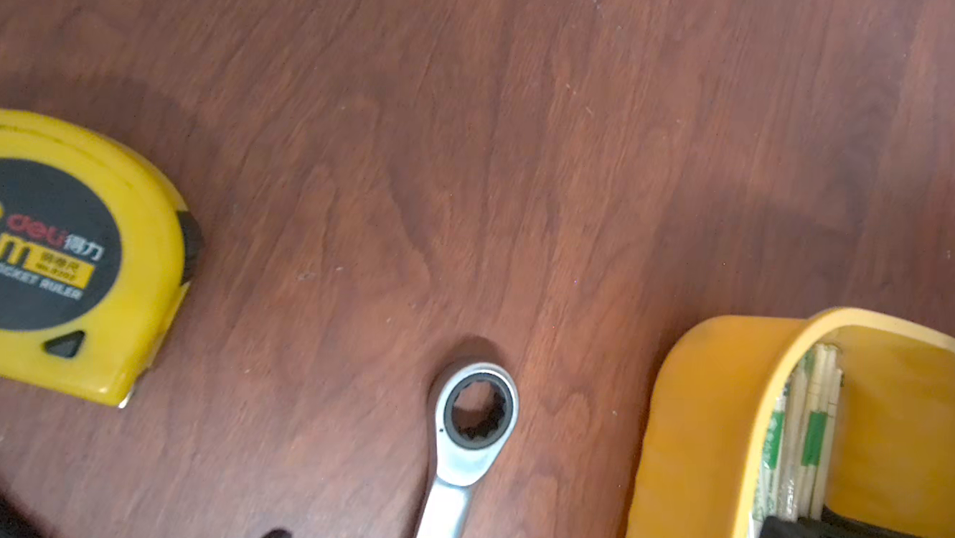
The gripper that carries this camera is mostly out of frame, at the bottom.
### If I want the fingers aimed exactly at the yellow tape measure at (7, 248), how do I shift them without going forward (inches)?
4.4 in left; 1.7 in up

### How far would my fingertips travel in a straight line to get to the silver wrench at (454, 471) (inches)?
~3.1 in

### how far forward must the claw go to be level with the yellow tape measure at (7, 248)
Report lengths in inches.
~1.2 in

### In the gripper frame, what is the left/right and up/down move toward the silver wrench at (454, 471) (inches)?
1.1 in left; 1.9 in down

